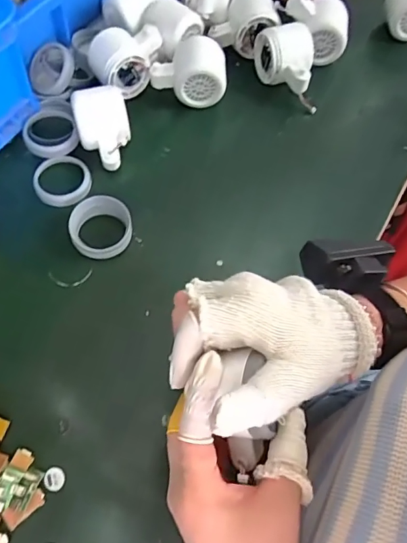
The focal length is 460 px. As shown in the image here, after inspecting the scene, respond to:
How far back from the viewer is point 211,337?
273mm

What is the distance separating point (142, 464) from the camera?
14.50 inches

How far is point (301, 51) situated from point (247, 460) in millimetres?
491

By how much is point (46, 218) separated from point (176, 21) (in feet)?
0.91

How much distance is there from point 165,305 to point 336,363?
0.20 metres

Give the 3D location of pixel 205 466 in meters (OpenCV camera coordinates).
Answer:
(0.001, 0.112, 0.254)

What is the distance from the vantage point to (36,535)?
0.33 metres

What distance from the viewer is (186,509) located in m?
0.25

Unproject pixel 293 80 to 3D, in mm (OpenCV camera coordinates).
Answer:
(104, -217, 540)

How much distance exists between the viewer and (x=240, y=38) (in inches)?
22.64

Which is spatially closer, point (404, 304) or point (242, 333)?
point (242, 333)

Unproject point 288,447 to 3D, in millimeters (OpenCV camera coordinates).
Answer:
(52, 108, 271)

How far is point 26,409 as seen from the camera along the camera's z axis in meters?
0.37

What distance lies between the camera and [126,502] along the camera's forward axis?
1.154 ft

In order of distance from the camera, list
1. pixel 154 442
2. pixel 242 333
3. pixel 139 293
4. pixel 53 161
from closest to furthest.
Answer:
pixel 242 333, pixel 154 442, pixel 139 293, pixel 53 161

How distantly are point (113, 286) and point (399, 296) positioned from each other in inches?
9.85

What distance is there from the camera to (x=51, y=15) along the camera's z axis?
532 mm

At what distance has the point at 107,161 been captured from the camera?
482mm

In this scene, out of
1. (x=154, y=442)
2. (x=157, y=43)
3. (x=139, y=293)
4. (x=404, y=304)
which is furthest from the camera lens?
(x=157, y=43)

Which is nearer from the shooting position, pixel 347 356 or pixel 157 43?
pixel 347 356

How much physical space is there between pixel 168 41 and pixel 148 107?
0.08m

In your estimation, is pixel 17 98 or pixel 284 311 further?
pixel 17 98

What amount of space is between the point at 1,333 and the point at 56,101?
0.921ft
